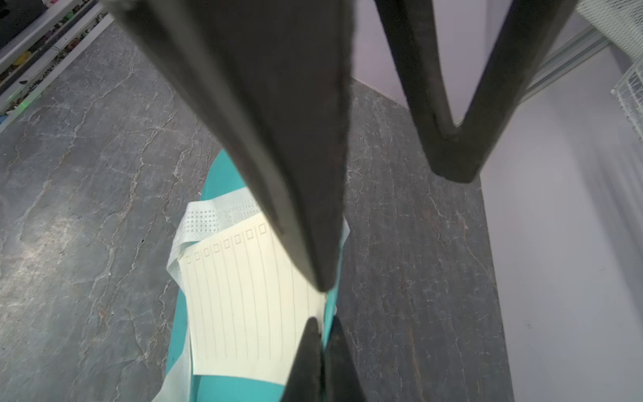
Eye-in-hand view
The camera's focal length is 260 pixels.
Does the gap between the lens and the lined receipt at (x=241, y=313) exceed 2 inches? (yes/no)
Yes.

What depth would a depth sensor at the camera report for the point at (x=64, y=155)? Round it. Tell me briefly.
Around 11 inches.

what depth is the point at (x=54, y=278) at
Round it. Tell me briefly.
Roughly 10 inches from the viewpoint.

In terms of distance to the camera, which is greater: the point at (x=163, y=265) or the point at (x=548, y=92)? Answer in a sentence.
The point at (x=548, y=92) is further.

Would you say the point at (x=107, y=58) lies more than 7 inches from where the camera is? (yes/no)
Yes.

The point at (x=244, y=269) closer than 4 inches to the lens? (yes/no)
No.

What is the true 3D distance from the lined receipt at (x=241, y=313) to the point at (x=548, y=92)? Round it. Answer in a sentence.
They're about 25 inches apart.

